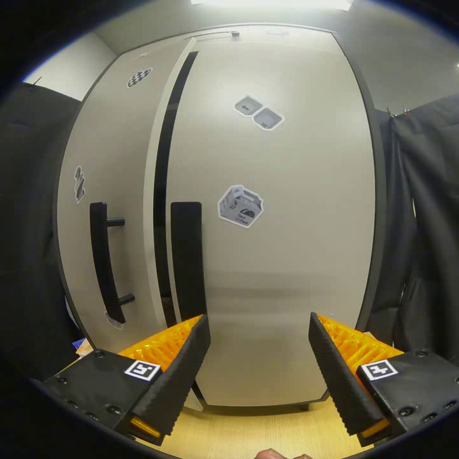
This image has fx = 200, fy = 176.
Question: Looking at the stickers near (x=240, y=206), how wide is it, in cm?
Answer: 4.4cm

